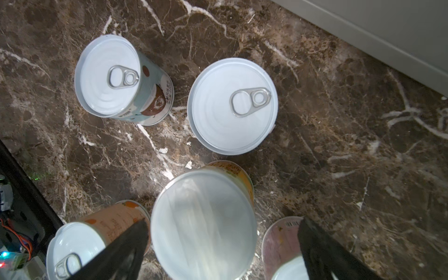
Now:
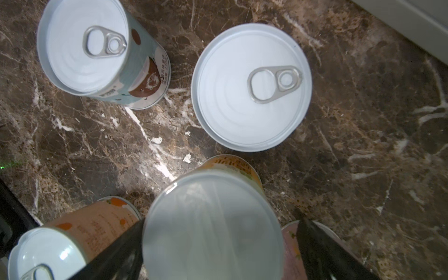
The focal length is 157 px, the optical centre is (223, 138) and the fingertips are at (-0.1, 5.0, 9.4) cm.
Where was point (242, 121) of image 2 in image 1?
[226, 132]
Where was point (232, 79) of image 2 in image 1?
[217, 99]
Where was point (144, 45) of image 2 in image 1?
[151, 76]
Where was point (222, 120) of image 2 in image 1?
[211, 131]
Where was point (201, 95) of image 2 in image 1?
[194, 112]
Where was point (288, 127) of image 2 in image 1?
[263, 134]
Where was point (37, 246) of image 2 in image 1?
[70, 238]
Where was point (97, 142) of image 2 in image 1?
[114, 154]
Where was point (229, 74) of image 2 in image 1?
[216, 96]
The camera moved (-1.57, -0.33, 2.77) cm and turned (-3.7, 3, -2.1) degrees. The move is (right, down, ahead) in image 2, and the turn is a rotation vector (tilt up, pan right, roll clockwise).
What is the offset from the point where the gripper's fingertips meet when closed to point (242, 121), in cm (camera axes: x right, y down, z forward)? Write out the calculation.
Match in image 1: (226, 132)
Lens distortion: small
Corrected for the turn = (226, 132) rotated by (3.7, -3, 2.1) degrees = (218, 122)
Shift in x = 218 - 242 = -24 px
Pixels from centre = 218 - 223 = -5 px
Depth = (focal length × move right - pixels from centre × move ahead) / shift = (157 × (-1.57) - (-5) × 2.77) / (-24) = (-246.49 - (-13.85)) / (-24) = -232.64 / (-24) = 9.7 cm
Right of the camera ≈ 1.1 cm
Down from the camera ≈ -0.9 cm
From the fingertips = (right, down, depth) - fingertips = (1.1, -0.9, 9.7) - (-0.1, 5.0, 9.4) = (1.2, -5.9, 0.3) cm
Would the fingertips close on that exact spot? no
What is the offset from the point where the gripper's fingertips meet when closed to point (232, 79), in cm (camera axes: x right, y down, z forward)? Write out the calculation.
Match in image 1: (217, 99)
Lens distortion: small
Corrected for the turn = (217, 99) rotated by (3.7, -3, 2.1) degrees = (210, 88)
Shift in x = 210 - 232 = -22 px
Pixels from centre = 210 - 223 = -13 px
Depth = (focal length × move right - pixels from centre × move ahead) / shift = (157 × (-1.57) - (-13) × 2.77) / (-22) = (-246.49 - (-36.01)) / (-22) = -210.48 / (-22) = 9.6 cm
Right of the camera ≈ 0.5 cm
Down from the camera ≈ -3.4 cm
From the fingertips = (right, down, depth) - fingertips = (0.5, -3.4, 9.6) - (-0.1, 5.0, 9.4) = (0.6, -8.4, 0.2) cm
Would the fingertips close on that exact spot? no
